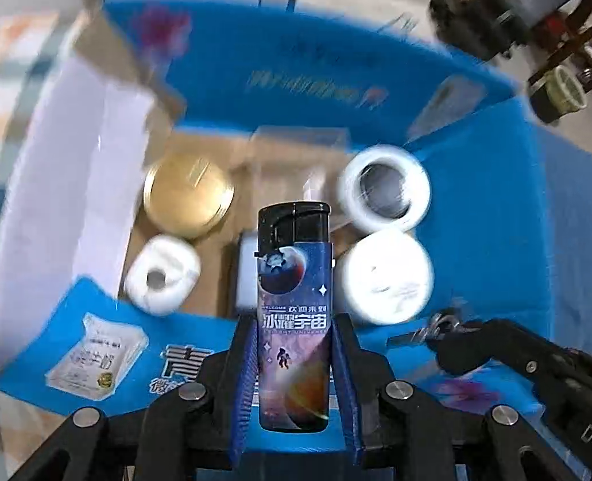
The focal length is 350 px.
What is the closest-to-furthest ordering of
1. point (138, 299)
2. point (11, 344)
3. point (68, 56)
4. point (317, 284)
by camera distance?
point (317, 284)
point (11, 344)
point (68, 56)
point (138, 299)

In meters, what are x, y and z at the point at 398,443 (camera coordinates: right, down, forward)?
(0.022, 0.044, 0.065)

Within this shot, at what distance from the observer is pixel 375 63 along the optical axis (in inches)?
9.09

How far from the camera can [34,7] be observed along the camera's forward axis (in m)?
0.55

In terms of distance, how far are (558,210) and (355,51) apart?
13.72 inches

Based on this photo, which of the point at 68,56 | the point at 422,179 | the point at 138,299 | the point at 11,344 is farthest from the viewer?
the point at 422,179

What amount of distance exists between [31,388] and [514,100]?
15.08 inches

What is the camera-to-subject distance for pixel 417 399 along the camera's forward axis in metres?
0.07

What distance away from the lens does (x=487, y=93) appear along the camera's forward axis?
0.24 m

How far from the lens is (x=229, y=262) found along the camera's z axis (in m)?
0.27

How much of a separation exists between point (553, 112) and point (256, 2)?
1.89 metres

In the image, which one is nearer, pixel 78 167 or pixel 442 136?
pixel 78 167

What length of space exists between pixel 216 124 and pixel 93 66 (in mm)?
117

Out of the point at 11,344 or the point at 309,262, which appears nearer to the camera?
the point at 309,262

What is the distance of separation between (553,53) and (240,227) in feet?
7.25

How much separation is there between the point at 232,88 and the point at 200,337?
185mm

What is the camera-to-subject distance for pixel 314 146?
29.9cm

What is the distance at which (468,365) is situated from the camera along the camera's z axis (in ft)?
0.50

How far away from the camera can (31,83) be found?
0.843 feet

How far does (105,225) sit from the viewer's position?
0.23 meters

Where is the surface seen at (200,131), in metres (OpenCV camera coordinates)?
(-0.080, -0.091, 0.278)

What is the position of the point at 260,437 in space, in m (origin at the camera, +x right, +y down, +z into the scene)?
(-0.016, 0.093, 0.147)

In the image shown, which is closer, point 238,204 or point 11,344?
point 11,344
